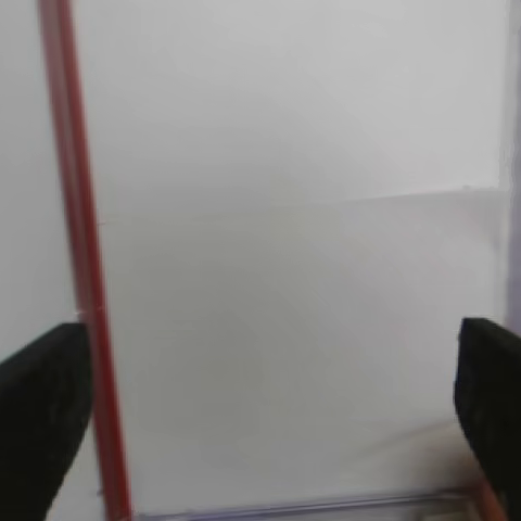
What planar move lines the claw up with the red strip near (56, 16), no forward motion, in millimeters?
left 73; up 73
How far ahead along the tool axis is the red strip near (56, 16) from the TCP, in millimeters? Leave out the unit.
96
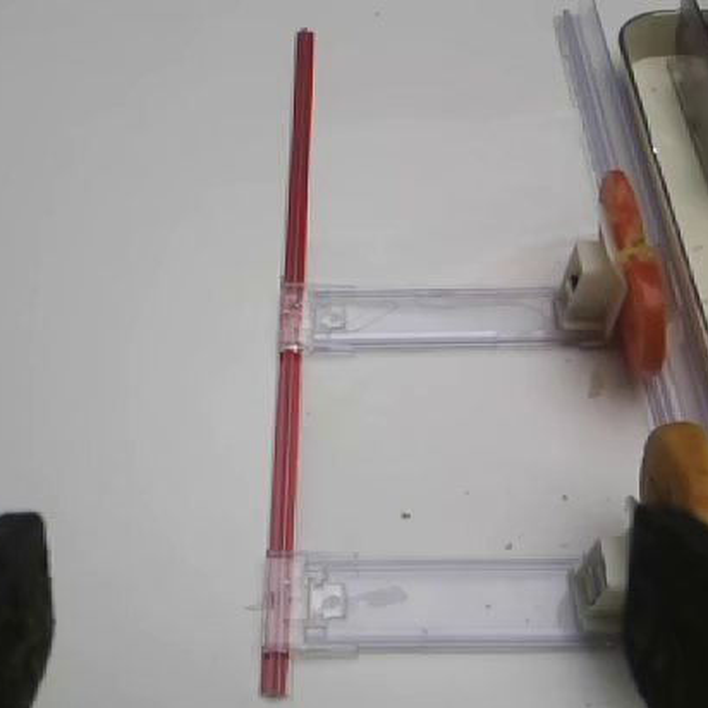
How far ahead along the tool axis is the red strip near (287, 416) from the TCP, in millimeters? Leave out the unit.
241
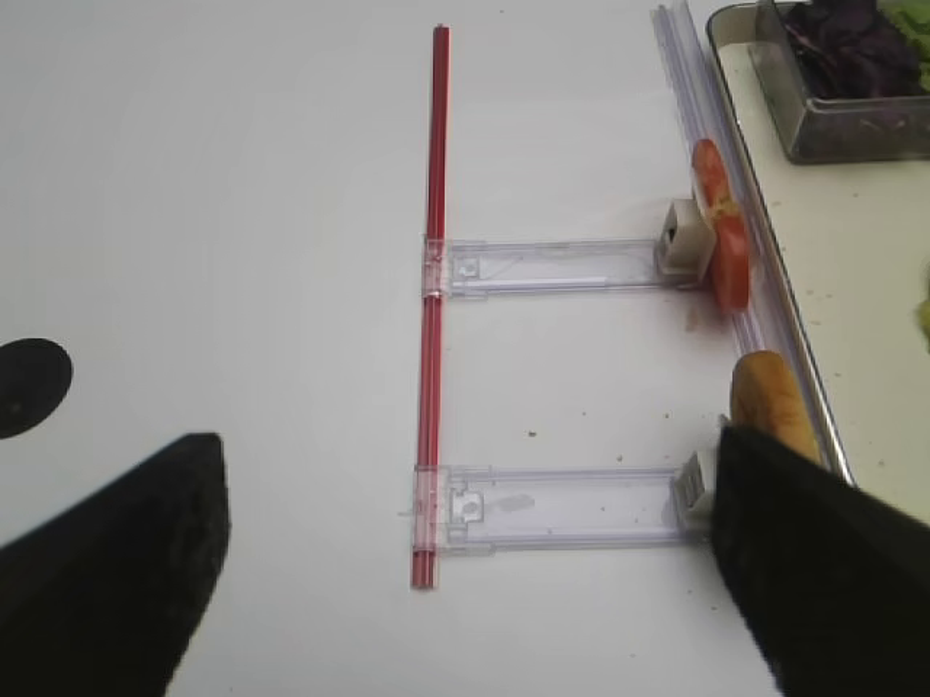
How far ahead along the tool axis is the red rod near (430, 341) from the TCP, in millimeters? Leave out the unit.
246
